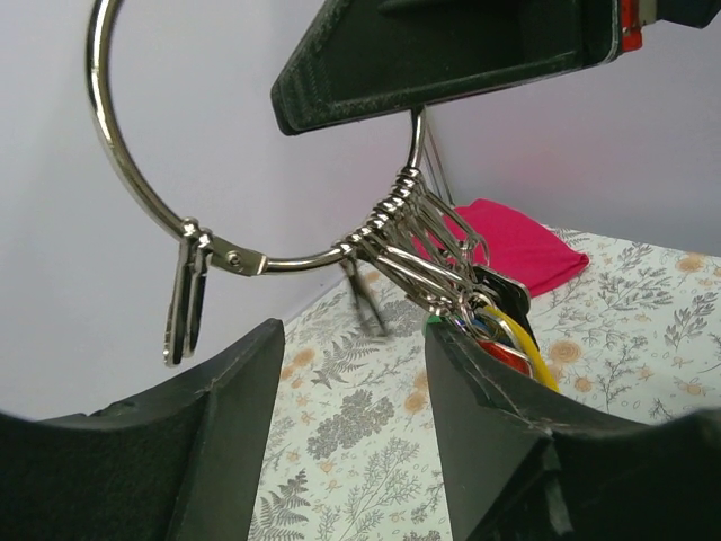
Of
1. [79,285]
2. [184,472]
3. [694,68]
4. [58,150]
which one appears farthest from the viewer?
[79,285]

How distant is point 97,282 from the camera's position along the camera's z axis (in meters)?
0.670

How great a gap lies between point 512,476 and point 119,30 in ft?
2.459

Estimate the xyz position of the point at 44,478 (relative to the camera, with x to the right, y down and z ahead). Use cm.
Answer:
(-3.1, 2.0, 4.2)

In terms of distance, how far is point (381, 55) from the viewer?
0.108m

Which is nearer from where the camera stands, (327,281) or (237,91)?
(237,91)

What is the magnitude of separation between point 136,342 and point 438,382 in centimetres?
72.5

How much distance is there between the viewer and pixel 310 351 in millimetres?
760

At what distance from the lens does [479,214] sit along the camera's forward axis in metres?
0.851

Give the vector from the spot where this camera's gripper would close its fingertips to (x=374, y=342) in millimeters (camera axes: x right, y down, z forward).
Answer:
(22, 88, 567)

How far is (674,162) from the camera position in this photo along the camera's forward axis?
2.011ft

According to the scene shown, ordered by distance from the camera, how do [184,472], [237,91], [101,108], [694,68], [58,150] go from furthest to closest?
[237,91] → [58,150] → [694,68] → [101,108] → [184,472]

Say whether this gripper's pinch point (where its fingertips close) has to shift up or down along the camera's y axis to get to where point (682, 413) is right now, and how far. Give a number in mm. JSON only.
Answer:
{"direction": "down", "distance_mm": 123}

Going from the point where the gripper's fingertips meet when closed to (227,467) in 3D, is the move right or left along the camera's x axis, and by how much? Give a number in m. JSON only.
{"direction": "left", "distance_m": 0.023}

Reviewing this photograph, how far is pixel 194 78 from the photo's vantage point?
0.673 meters

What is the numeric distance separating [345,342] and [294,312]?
18.4 cm

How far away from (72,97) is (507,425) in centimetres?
72.5

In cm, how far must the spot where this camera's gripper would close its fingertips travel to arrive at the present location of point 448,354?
4.4

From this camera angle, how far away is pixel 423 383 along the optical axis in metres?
0.609

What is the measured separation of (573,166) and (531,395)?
75.6 centimetres

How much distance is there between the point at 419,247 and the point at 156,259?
2.208 ft

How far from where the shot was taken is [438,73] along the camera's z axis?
113 millimetres

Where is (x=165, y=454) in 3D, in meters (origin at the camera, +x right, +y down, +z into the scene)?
(-0.027, 0.025, 0.060)

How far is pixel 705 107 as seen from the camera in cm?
54.9

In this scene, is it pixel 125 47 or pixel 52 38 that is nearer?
pixel 52 38

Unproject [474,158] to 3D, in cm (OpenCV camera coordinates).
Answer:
(22.8, -24.2, 89.5)
